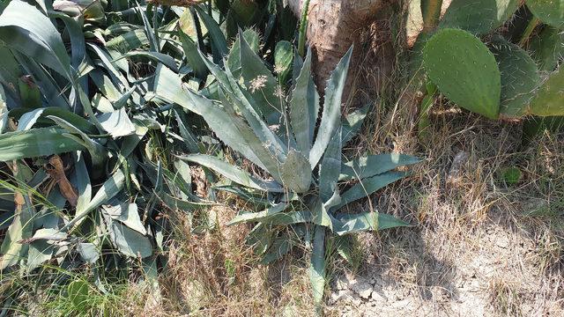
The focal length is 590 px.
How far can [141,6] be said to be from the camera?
9.82ft

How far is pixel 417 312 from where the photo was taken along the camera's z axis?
2.19m

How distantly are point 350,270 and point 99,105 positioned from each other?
4.41ft

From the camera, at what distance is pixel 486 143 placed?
2.42 metres

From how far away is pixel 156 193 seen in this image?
96.3 inches

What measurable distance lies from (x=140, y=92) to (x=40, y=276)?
913 millimetres

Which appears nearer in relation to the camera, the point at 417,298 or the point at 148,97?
the point at 417,298

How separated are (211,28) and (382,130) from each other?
3.00ft

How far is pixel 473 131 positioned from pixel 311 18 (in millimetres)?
836

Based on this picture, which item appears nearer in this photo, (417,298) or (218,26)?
(417,298)

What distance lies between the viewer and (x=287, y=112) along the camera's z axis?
8.45ft

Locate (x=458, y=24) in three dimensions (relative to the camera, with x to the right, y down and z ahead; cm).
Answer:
(71, -54, 238)

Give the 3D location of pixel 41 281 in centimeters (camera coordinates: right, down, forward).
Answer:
(-99, 51, 243)

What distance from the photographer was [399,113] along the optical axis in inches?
97.8

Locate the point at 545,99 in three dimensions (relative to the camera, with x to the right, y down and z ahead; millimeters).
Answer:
(949, -214, 2127)

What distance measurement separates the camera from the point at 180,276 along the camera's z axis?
96.3 inches

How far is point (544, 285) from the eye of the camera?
2146 millimetres

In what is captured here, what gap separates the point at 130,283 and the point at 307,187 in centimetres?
84

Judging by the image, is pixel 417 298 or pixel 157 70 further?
pixel 157 70

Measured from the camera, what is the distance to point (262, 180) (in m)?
2.40

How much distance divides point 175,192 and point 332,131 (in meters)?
0.72
